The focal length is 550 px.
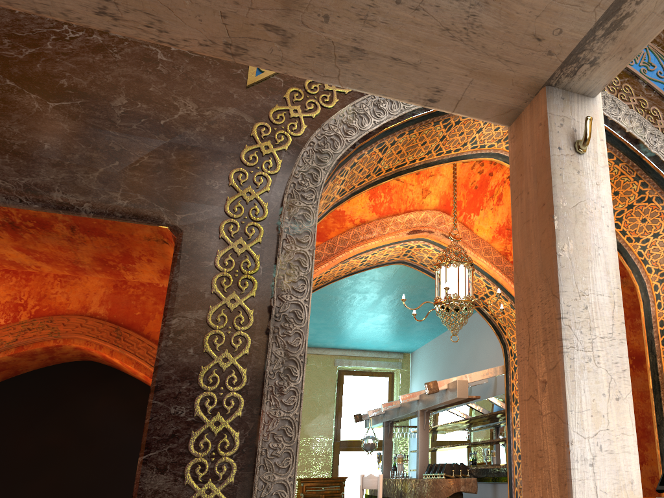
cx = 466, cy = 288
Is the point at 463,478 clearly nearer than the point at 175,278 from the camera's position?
No

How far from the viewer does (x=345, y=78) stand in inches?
65.4

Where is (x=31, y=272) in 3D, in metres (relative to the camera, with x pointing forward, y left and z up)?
(5.58, 4.39, 0.16)

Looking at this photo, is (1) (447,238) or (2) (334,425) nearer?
(1) (447,238)

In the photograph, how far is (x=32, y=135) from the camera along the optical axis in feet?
9.98

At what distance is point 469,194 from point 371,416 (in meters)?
5.67

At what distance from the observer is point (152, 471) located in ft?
9.21

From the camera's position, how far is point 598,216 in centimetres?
163

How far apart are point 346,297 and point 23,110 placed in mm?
7274

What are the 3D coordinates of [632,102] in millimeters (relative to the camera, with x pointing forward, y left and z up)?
(5094, -1514, 1720)

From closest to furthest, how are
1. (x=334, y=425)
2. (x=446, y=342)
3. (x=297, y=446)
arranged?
(x=297, y=446) → (x=446, y=342) → (x=334, y=425)

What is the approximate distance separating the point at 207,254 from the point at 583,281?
98.2 inches

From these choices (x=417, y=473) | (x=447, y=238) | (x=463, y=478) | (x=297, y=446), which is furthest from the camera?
(x=417, y=473)

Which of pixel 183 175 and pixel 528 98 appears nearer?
pixel 528 98

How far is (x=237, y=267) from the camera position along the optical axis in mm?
3268

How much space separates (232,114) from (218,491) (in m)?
2.28

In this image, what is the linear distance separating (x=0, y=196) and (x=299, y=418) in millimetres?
1964

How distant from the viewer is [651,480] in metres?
7.78

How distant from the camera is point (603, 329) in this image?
59.8 inches

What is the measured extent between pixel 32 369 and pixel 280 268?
460 cm

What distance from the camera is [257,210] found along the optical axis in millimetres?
3402

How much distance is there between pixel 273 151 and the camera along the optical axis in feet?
11.7

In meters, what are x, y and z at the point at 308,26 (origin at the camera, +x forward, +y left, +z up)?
(1.46, 0.43, 0.69)
